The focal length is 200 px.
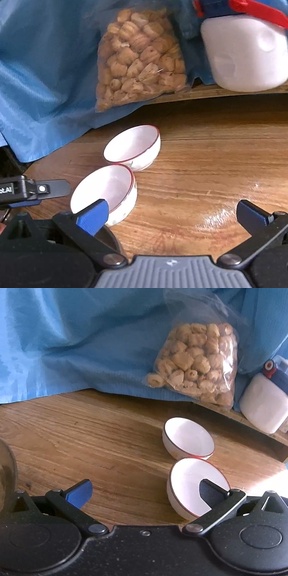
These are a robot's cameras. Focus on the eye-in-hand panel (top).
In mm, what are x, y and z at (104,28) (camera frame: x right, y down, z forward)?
(-74, -196, 297)

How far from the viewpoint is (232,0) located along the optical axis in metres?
0.150

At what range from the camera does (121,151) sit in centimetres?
30.9

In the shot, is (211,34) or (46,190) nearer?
(46,190)

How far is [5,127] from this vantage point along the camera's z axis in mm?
411

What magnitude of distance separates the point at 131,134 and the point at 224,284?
28.5 centimetres

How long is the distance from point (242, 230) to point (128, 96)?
0.778 feet

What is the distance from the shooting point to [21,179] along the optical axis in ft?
0.465

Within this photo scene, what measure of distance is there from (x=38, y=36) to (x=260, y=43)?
41.4 centimetres

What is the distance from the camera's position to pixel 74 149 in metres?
0.442

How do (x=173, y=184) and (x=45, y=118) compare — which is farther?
(x=45, y=118)

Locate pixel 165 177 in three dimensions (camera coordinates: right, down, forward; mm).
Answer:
(27, 43, 252)

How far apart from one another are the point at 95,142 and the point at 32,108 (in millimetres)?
213

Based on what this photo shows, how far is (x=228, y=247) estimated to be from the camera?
14.4cm

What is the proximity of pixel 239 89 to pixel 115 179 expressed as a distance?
189 millimetres

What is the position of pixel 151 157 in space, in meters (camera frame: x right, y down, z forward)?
(0.010, 0.017, 0.265)

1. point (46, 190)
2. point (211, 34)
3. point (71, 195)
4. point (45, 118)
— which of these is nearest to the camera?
point (46, 190)

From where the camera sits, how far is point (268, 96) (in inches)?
12.24

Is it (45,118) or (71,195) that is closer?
(71,195)

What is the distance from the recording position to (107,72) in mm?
300

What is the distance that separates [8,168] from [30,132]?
1.115 ft

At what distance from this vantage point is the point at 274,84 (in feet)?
0.631

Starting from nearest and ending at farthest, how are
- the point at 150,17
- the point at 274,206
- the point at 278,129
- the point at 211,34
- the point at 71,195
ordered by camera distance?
the point at 274,206, the point at 211,34, the point at 278,129, the point at 150,17, the point at 71,195
